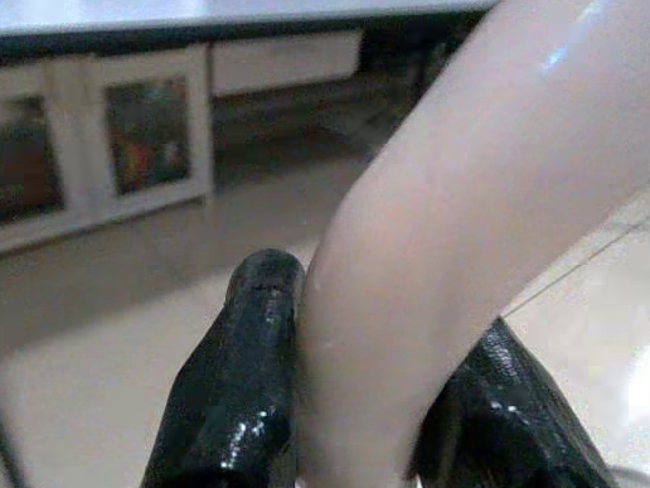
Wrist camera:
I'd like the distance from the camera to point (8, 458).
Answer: About 711 mm.
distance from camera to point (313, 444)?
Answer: Looks like 68 mm.
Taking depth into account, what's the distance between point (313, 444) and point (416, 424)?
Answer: Just about 14 mm.
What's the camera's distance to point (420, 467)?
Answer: Looks like 70 mm.
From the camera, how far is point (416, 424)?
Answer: It's about 66 mm away.
